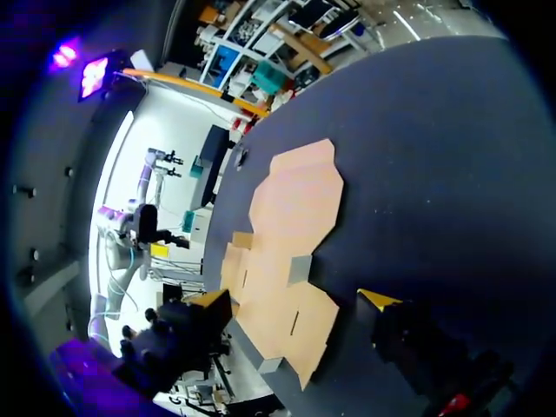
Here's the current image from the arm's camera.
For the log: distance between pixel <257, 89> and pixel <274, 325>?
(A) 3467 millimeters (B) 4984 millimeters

(A)

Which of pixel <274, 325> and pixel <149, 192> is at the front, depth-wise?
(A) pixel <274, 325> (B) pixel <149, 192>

(A)

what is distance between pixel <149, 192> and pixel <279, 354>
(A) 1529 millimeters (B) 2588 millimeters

(B)

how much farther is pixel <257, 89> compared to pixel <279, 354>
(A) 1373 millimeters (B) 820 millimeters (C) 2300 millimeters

(C)

